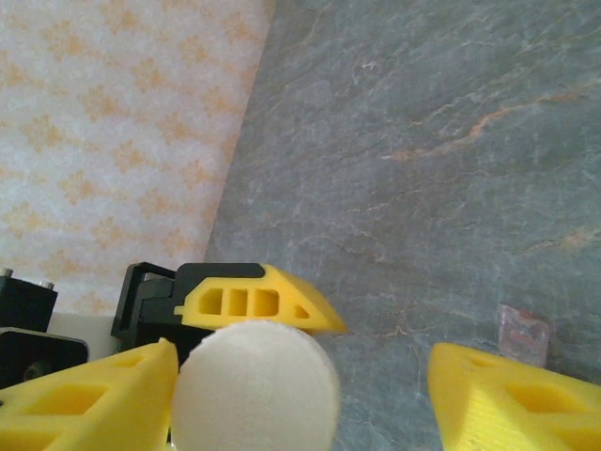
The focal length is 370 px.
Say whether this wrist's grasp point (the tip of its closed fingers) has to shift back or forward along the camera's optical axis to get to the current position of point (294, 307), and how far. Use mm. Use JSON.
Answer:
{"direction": "forward", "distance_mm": 47}

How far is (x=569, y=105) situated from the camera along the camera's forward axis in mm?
246

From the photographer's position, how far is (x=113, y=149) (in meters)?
0.624

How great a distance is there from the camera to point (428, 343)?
298mm

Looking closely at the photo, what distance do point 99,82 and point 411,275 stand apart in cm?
57.1

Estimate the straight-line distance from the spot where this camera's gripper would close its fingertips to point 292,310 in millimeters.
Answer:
47

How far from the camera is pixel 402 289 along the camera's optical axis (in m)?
0.327

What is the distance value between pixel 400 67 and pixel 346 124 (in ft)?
0.278

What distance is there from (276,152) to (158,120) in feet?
0.845

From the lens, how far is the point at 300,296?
14.1 cm

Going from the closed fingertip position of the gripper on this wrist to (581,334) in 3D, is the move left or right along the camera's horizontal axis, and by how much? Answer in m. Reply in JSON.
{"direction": "right", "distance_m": 0.167}

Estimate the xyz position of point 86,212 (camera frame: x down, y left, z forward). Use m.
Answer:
(-0.017, 0.375, 0.628)

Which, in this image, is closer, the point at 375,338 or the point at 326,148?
the point at 375,338

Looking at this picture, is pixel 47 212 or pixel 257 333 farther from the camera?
pixel 47 212

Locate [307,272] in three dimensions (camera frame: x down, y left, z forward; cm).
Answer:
(5.9, -0.4, 43.7)

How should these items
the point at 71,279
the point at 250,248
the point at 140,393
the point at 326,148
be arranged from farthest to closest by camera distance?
the point at 71,279 > the point at 250,248 > the point at 326,148 > the point at 140,393

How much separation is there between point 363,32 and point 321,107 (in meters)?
0.099

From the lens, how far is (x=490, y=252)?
27.1 centimetres

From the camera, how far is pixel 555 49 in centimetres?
25.9

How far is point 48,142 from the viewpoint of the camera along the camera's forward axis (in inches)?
22.51

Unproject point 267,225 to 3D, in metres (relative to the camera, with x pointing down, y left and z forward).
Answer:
(0.005, 0.053, 0.526)

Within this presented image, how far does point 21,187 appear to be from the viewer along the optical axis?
568 millimetres

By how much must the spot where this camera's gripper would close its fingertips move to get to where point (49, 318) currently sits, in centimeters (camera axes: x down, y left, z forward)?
(0.6, 11.1, 6.4)

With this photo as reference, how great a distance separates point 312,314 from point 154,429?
7.0 centimetres

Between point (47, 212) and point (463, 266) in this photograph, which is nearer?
point (463, 266)

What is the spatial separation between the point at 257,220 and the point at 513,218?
0.363m

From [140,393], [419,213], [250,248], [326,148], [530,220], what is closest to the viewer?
[140,393]
